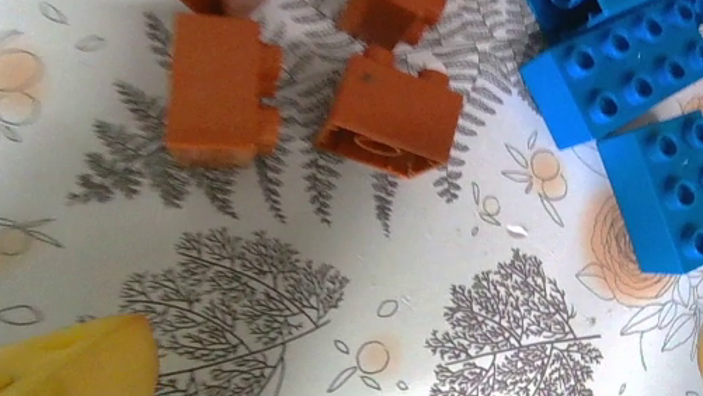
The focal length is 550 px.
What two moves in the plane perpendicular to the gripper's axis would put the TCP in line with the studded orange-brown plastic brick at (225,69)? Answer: You'd move 4.6 cm to the left and 3.1 cm up.
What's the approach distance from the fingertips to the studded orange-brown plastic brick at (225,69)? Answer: Looks like 5.0 cm.
